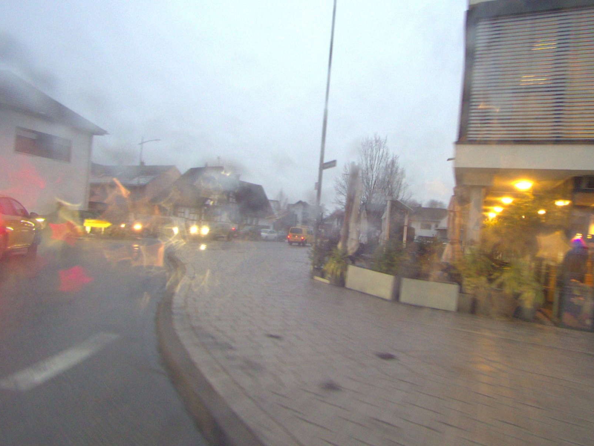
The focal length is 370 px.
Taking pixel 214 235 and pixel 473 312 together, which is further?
pixel 214 235

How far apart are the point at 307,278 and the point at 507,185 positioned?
17.9 feet

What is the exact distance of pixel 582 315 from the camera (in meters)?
7.35

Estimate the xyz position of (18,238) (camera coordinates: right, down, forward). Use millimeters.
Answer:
(-6635, 352, 9244)

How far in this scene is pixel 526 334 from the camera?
611 centimetres

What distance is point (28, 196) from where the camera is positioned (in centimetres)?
2746

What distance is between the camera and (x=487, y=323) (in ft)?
22.7

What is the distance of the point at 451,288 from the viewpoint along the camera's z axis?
7625 millimetres

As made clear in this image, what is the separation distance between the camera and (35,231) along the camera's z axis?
1010cm

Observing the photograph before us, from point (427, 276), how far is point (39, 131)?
3019 cm

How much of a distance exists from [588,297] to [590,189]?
220cm

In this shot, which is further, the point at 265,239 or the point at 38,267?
the point at 265,239

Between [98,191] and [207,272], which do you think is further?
[98,191]

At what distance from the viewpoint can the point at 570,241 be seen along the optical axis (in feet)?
22.4

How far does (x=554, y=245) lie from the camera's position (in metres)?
7.58

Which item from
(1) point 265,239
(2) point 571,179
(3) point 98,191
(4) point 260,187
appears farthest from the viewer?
(4) point 260,187

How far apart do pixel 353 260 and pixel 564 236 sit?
4.87 metres

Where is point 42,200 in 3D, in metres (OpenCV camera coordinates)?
(-18.65, -1.54, 28.33)

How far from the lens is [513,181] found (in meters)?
8.21

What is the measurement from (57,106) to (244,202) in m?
32.9

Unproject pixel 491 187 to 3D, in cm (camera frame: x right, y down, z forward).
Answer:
(429, -75, 781)

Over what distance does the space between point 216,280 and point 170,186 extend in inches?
1921

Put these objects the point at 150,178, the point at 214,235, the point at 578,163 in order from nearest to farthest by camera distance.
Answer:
the point at 578,163 → the point at 214,235 → the point at 150,178
